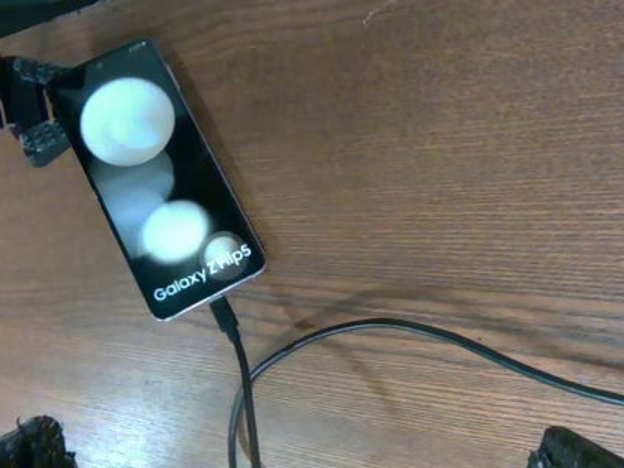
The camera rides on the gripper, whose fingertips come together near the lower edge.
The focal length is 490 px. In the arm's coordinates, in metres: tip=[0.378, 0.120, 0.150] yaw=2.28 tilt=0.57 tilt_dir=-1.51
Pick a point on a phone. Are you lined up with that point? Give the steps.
Phone: at (183, 233)
Spot straight below the gripper: (456, 313)
Gap right in the picture ~ -0.149 m
Gap up in the picture ~ 0.037 m
Picture right, in the arm's axes = (cos(yaw), sin(yaw)) = (cos(2.28), sin(2.28)) = (-0.651, 0.759)
Picture up, in the arm's axes = (-sin(yaw), cos(yaw)) = (-0.759, -0.651)
Move = gap right * picture right + gap up * picture up = -0.149 * (-0.651, 0.759) + 0.037 * (-0.759, -0.651) = (0.069, -0.137) m
Target = tip + move = (0.378, 0.120) + (0.069, -0.137) = (0.447, -0.017) m
Length of the move = sqrt(0.069**2 + (-0.137)**2) = 0.153 m
Lined up (within 0.02 m)? 0.153 >= 0.02, so no
